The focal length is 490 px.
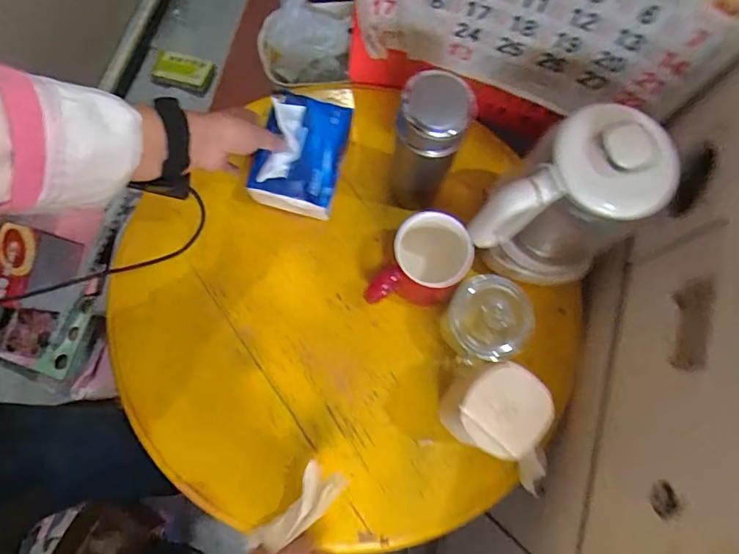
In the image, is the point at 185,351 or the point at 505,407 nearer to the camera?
the point at 505,407

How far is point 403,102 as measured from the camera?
48.5 cm

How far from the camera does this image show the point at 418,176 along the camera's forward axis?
580mm

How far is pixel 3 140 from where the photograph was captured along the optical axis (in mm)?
334

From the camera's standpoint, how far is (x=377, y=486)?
560 mm

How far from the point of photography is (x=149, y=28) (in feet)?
4.559

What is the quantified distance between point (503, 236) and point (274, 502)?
0.394 metres

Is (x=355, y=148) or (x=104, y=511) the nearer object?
(x=355, y=148)

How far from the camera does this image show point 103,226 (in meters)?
1.141

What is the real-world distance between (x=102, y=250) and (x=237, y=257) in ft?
2.376

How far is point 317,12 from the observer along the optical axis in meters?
0.757

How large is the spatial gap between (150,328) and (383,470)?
0.322m

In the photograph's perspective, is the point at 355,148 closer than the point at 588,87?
No

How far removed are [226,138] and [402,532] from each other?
0.466m

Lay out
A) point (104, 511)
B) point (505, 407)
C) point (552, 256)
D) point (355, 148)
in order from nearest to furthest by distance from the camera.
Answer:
1. point (505, 407)
2. point (552, 256)
3. point (355, 148)
4. point (104, 511)

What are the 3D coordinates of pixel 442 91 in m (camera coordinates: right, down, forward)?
(0.067, -0.171, 0.455)

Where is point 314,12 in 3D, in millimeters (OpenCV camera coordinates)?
(-85, -409, 758)

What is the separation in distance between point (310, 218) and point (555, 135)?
31.6cm

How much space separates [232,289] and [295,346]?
0.346 feet

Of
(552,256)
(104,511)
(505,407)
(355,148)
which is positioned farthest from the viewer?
(104,511)

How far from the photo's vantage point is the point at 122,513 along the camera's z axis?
1.103 metres

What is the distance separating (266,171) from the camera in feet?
1.883

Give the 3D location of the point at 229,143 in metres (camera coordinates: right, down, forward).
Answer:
(-0.141, -0.135, 0.497)
